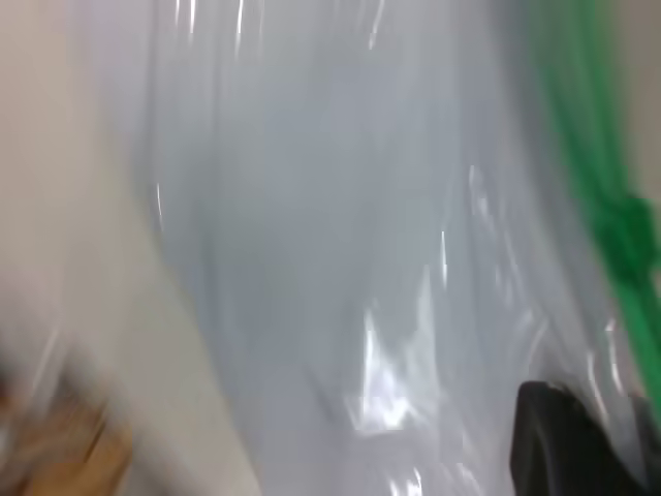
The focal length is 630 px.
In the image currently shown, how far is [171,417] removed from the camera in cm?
35.5

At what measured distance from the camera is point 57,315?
400mm

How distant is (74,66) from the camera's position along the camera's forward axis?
353mm

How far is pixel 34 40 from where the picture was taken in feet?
1.210

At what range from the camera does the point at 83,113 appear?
0.355m

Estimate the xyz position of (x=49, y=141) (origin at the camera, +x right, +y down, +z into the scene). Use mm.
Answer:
(-163, -66, 374)

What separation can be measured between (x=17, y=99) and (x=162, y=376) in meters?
0.190

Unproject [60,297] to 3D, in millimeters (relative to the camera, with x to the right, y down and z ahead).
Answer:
(-165, 27, 395)

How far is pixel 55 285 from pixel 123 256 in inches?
2.72

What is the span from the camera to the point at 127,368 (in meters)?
0.370

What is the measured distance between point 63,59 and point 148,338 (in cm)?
16.5

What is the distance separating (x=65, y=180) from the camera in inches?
14.57

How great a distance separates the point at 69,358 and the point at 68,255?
2.64 inches

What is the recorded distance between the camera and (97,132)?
0.352 metres

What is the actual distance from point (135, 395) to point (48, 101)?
17.9 centimetres

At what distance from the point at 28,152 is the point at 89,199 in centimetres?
5.9

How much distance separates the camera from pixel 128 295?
0.359m

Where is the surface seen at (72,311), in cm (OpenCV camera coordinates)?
(-15.5, 3.6, 39.0)
